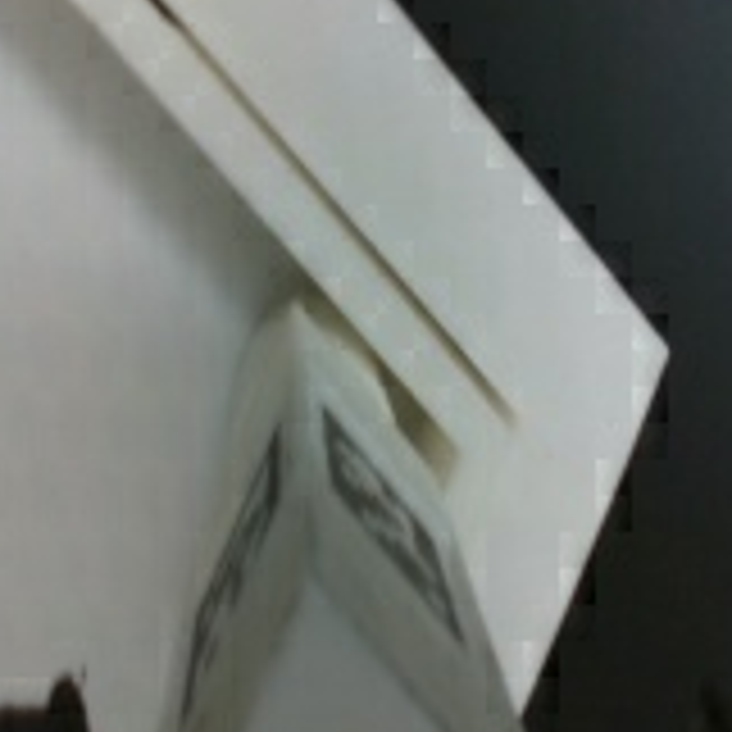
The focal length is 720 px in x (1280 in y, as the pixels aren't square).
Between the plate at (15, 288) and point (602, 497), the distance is 11.6 centimetres.
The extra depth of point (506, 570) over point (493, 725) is 5.6 centimetres.
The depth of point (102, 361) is 14.6 centimetres.
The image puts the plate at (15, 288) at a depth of 14.2 centimetres.
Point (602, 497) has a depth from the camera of 13.5 centimetres.
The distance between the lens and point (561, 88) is 15.3 centimetres.
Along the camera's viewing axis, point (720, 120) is 15.8 centimetres out.
